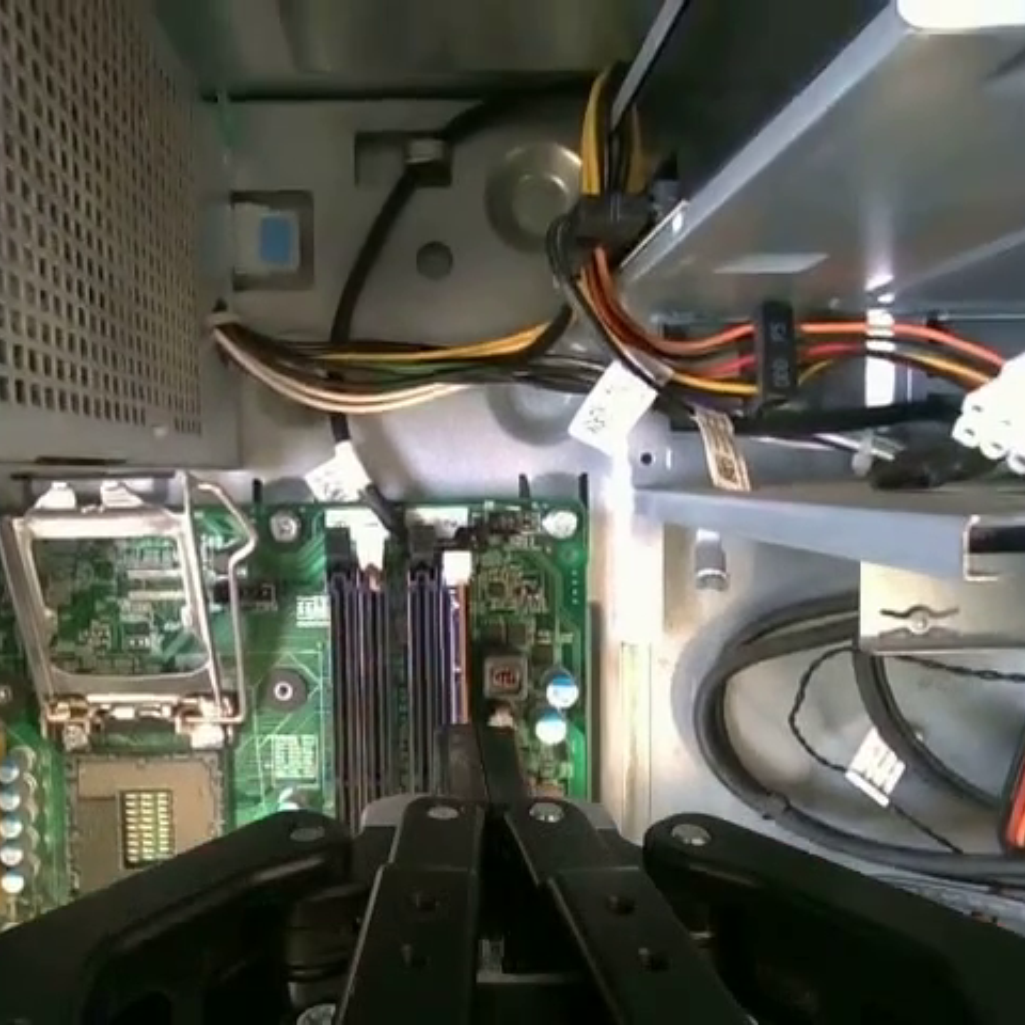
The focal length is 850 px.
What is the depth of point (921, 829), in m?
0.23
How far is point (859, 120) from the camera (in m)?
0.09
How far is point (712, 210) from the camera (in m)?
0.13
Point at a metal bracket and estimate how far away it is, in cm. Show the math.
Location: (77, 699)
Edges: (18, 616), (237, 597)
Span in the image = √((237 − 18)² + (616 − 597)²) = 220 px
Real span ≈ 5.3 cm
Distance = focal length × real span ÷ span in the image = 850 × 5.3 ÷ 220 = 20.5 cm
